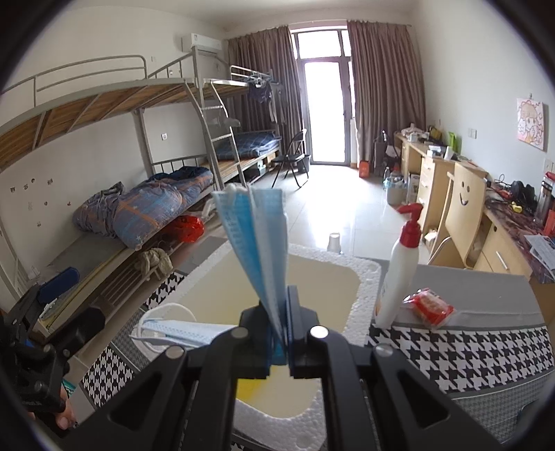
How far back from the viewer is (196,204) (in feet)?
7.382

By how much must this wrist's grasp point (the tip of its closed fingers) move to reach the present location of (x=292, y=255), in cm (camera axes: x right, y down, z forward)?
(1.4, -1.7, 8.7)

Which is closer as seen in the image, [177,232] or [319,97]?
[177,232]

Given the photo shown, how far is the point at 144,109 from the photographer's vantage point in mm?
1813

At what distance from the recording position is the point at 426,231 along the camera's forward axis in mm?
1529

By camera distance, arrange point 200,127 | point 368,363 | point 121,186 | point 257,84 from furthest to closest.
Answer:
point 200,127, point 257,84, point 121,186, point 368,363

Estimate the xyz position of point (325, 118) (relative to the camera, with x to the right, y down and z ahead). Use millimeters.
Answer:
(830, -2040, 3204)

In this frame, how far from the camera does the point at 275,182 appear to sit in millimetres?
3096

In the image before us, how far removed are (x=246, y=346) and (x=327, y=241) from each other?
70.02 inches

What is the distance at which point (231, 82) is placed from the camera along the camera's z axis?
187.1cm

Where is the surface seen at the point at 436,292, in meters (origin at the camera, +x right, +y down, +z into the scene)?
(0.309, 0.109, 0.317)

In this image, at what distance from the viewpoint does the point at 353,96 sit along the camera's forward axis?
2.800m

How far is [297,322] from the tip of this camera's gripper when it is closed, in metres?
0.046

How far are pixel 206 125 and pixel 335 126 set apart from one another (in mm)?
2549

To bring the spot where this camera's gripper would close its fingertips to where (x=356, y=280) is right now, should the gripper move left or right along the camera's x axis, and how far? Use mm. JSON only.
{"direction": "right", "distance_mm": 71}

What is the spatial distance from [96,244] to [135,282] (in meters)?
0.442

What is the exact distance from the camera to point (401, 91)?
2351mm

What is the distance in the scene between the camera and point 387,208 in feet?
7.129

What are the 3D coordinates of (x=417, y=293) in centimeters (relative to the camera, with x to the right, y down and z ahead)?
(25.9, 10.6, 32.3)

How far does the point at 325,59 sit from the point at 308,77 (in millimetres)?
469

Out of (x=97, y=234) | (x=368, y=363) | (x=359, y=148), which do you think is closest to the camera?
(x=368, y=363)

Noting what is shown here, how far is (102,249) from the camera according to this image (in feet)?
3.622

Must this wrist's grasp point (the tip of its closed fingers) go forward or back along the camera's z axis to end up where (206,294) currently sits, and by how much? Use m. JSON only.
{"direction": "forward", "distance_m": 0.069}

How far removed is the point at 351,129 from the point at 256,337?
3.808m

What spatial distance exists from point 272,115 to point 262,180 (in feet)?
3.510

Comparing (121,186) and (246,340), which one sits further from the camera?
(121,186)

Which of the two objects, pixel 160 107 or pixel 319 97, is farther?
pixel 319 97
